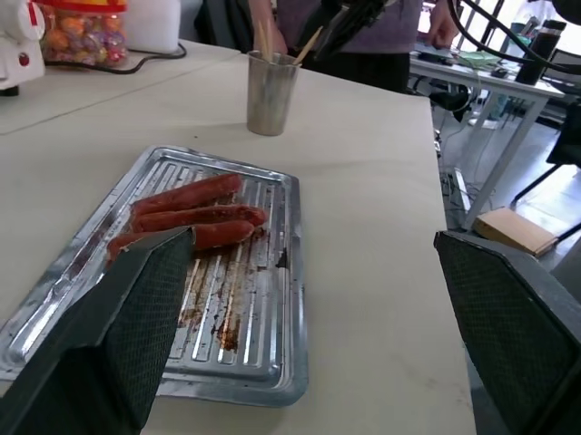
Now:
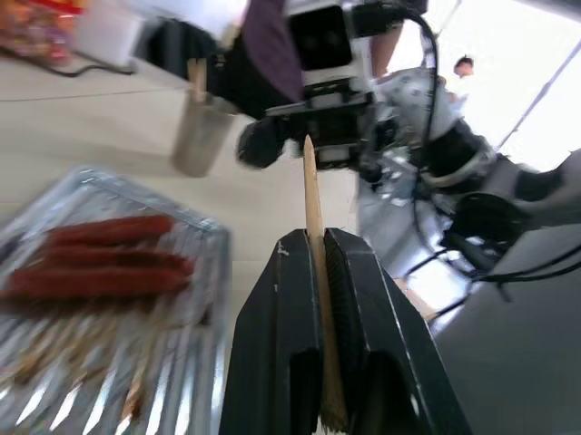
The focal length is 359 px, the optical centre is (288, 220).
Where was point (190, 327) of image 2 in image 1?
[269, 269]
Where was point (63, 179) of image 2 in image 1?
[139, 161]
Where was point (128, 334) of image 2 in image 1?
[215, 280]
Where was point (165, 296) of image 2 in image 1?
[243, 245]
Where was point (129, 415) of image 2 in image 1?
[225, 345]
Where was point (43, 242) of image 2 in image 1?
[131, 214]
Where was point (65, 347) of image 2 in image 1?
hidden
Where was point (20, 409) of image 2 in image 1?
hidden
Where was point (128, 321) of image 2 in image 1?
[213, 269]
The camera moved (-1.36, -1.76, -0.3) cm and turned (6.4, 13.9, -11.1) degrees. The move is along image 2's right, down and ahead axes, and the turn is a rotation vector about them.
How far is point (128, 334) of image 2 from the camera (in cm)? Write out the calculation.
Match in image 1: (215, 280)
Lens distortion: small
With the camera's turn undone = (215, 280) rotated by (-6.4, -13.9, 11.1) degrees = (99, 303)
Parallax in y = 303 − 334 = -31 px
Pixels from centre = 303 − 220 = 83 px
Depth = (focal length × move down − pixels from centre × move ahead) / parallax = (359 × (-1.76) − 83 × (-0.3)) / (-31) = (-631.84 − (-24.9)) / (-31) = -606.94 / (-31) = 19.6 cm
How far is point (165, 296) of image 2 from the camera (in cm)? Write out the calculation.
Match in image 1: (243, 245)
Lens distortion: small
With the camera's turn undone = (243, 245) rotated by (-6.4, -13.9, 11.1) degrees = (141, 270)
Parallax in y = 270 − 296 = -26 px
Pixels from centre = 270 − 220 = 50 px
Depth = (focal length × move down − pixels from centre × move ahead) / parallax = (359 × (-1.76) − 50 × (-0.3)) / (-26) = (-631.84 − (-15)) / (-26) = -616.84 / (-26) = 23.7 cm
